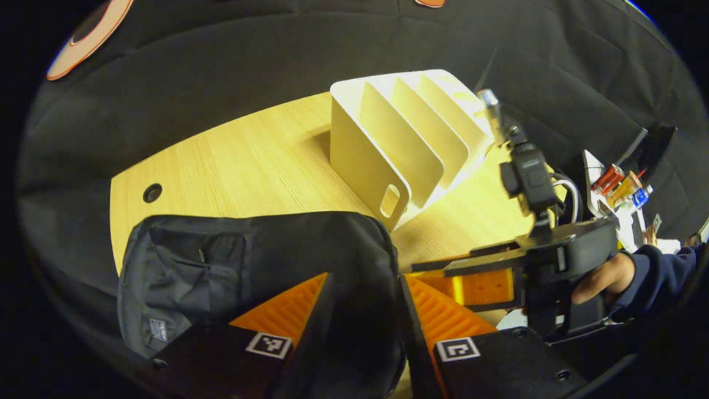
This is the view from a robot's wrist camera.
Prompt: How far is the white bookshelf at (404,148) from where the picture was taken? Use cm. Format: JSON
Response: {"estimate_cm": 39.7}

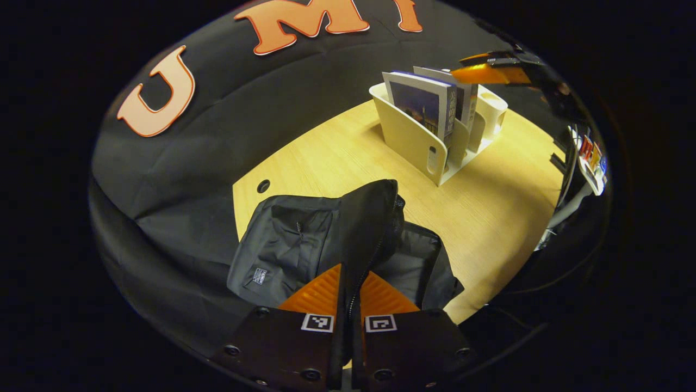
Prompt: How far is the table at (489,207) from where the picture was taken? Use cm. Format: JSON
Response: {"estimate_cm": 30.9}

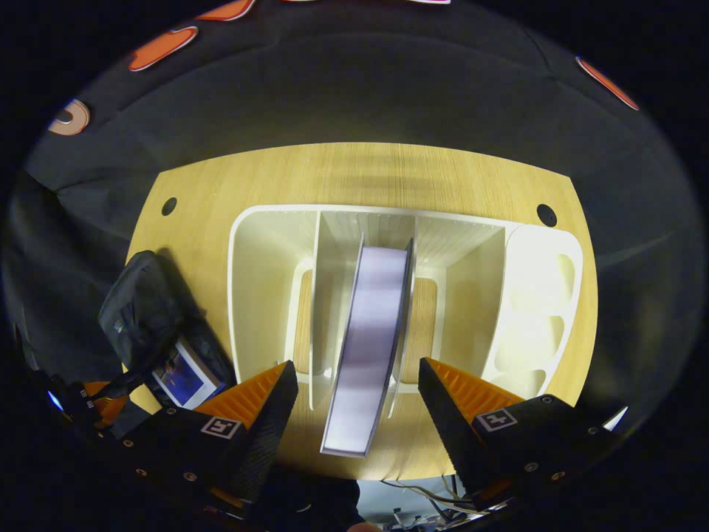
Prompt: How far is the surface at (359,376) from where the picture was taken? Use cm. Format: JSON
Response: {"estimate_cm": 11.9}

